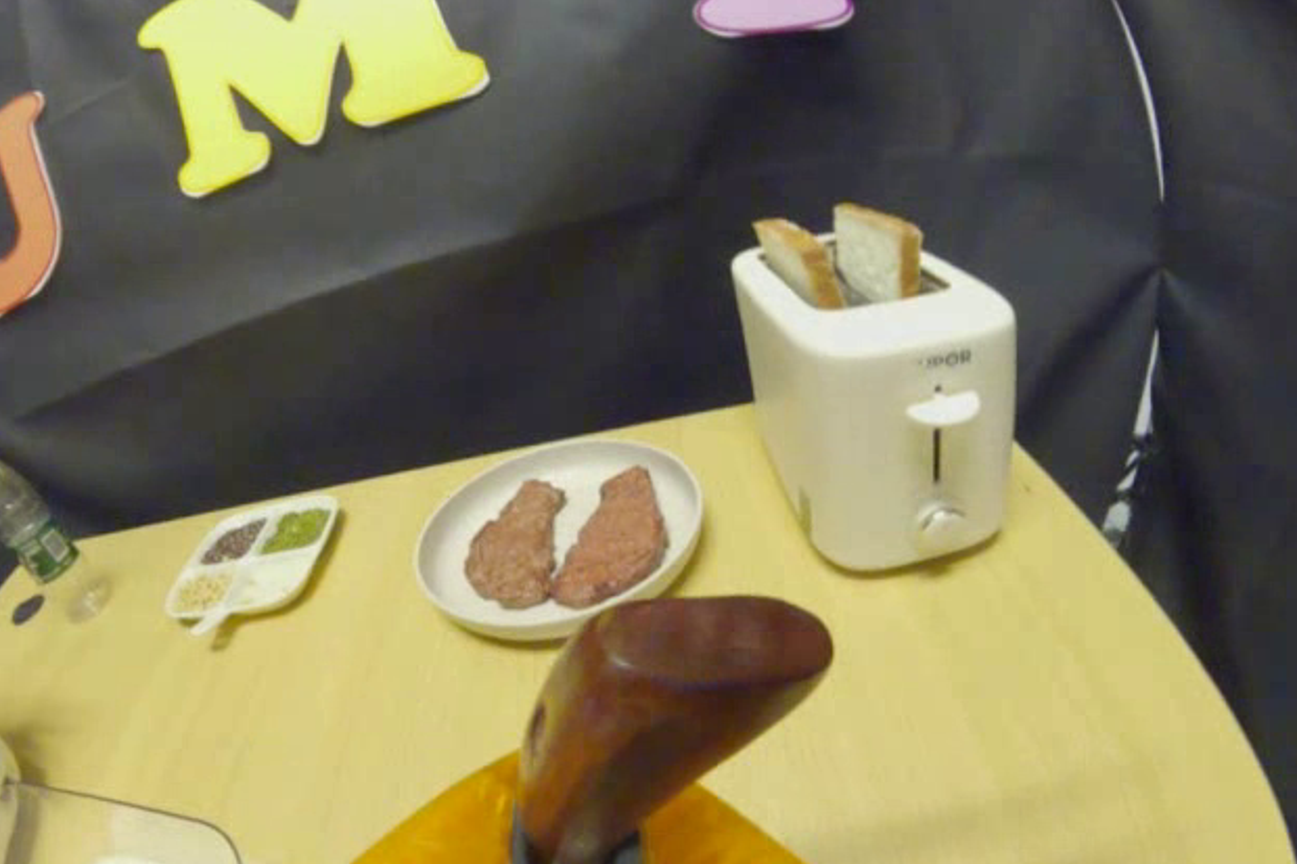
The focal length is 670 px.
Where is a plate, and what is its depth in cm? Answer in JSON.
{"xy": [574, 463], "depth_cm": 52.7}
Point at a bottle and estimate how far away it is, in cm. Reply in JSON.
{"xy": [15, 509], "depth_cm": 49.1}
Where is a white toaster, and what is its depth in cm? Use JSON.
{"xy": [879, 373], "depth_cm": 28.1}
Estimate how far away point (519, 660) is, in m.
0.382
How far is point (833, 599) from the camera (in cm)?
34.8
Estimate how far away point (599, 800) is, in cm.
8.4
